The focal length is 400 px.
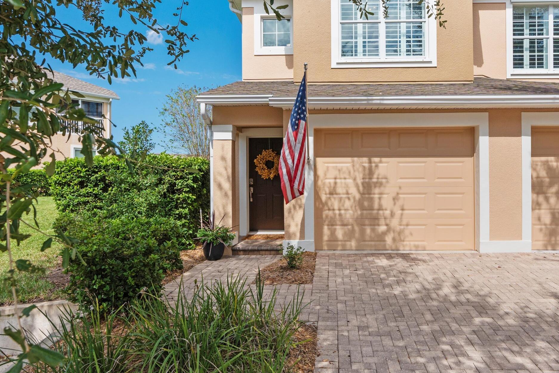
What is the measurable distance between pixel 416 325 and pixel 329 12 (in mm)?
7440

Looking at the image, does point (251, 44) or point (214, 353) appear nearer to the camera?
point (214, 353)

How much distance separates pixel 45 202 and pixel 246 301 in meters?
17.2

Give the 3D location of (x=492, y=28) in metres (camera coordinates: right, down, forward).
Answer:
(5.77, -4.26, 10.28)

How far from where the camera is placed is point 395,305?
18.1ft

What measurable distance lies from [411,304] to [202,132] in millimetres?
16688

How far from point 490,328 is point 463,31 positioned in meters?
7.20

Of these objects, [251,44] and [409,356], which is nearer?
[409,356]

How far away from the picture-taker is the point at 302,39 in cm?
951

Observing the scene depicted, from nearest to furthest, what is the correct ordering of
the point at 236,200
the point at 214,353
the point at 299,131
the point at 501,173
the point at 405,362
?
the point at 214,353 → the point at 405,362 → the point at 299,131 → the point at 501,173 → the point at 236,200

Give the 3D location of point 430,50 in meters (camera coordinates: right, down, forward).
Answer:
(3.63, -3.24, 9.24)

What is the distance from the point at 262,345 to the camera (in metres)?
3.56

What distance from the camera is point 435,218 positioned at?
8.56 m

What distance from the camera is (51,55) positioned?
3199 mm

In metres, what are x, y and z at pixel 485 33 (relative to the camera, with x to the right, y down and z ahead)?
(5.61, -4.14, 10.31)

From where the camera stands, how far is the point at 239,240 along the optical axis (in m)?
9.97

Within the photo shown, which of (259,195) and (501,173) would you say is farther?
(259,195)

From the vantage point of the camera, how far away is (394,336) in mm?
4488

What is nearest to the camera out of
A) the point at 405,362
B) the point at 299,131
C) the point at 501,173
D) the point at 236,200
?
the point at 405,362

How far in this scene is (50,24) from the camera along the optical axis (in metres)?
3.21

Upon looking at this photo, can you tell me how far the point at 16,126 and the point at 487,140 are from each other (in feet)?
27.6

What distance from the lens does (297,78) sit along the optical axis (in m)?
9.71

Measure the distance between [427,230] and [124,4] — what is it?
7190mm
